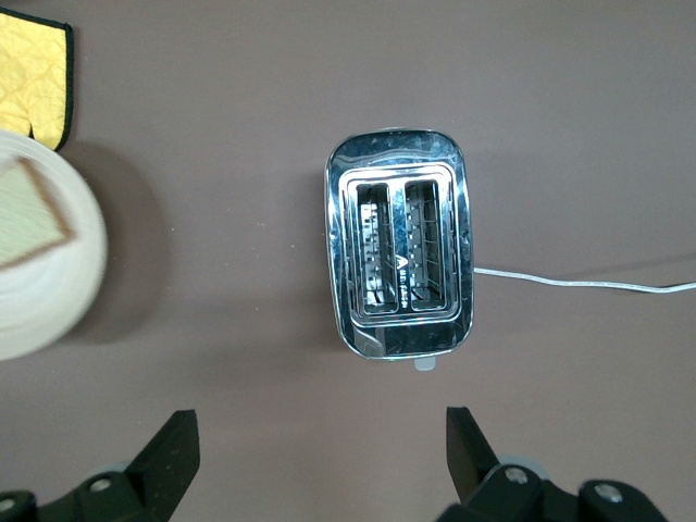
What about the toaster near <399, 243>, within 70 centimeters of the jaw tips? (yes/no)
yes
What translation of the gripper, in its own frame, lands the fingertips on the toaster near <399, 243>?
right: 6.6 centimeters, up: 4.7 centimeters, forward: 29.1 centimeters
